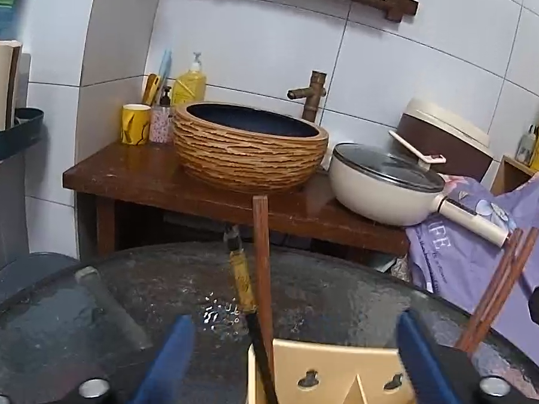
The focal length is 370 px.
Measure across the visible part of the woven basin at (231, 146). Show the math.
Real size ~ 33.5 cm
Edge pixels: (174, 135), (318, 164)
Size in the image = sqrt((318 - 174)**2 + (164 - 135)**2) = 147 px
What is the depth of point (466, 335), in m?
0.215
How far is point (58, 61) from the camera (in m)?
0.647
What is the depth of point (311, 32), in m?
1.022
